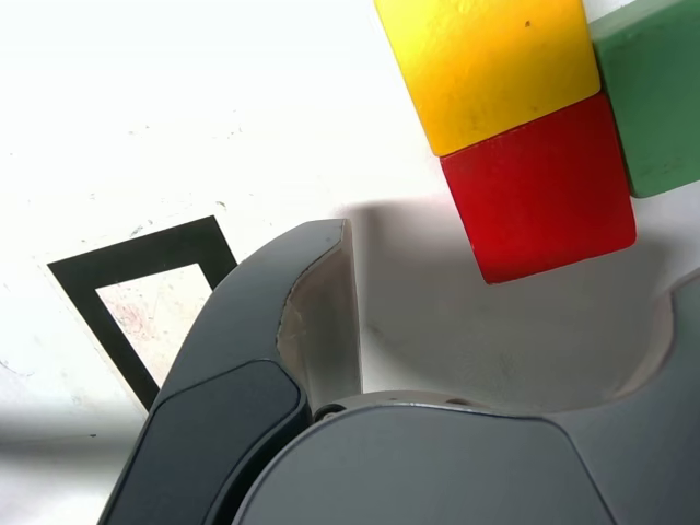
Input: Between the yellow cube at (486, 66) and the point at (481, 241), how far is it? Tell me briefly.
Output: The straight-line distance between the point at (481, 241) and the yellow cube at (486, 66) is 4.4 cm.
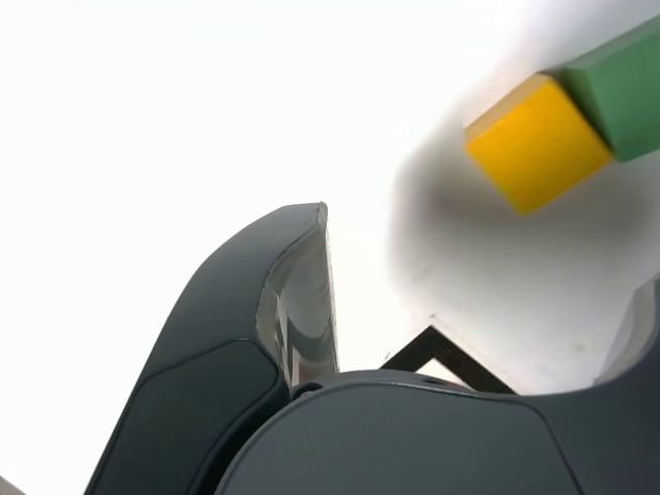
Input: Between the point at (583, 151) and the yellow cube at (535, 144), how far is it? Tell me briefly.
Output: The straight-line distance between the yellow cube at (535, 144) and the point at (583, 151) is 1.7 cm.
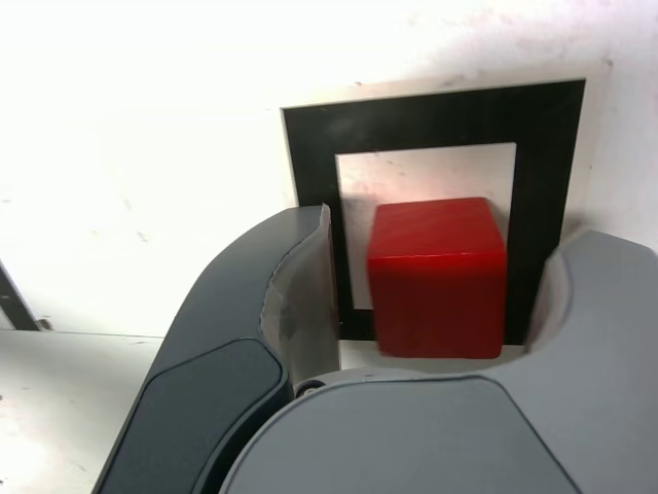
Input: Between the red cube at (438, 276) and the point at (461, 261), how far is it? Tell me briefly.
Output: The straight-line distance between the point at (461, 261) and the red cube at (438, 276) is 0.8 cm.
